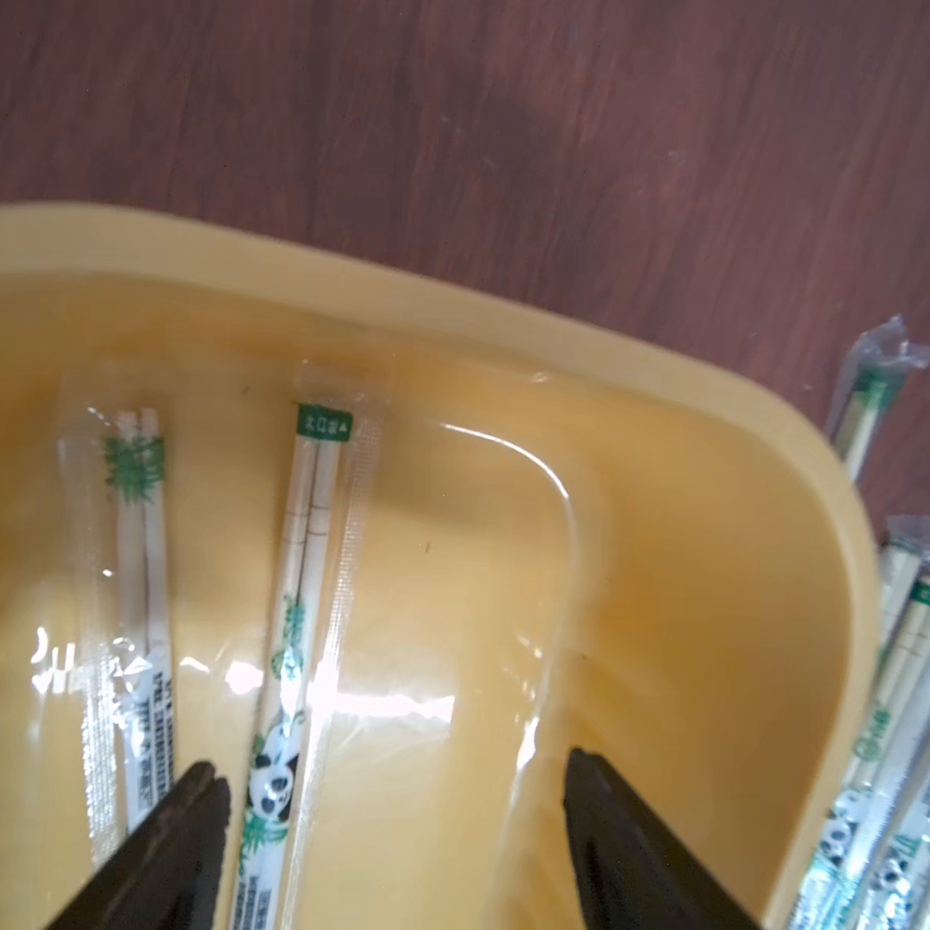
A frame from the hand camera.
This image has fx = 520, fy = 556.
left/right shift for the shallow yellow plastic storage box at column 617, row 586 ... 5.5 centimetres to the right
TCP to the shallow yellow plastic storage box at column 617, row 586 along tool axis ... 4.7 centimetres
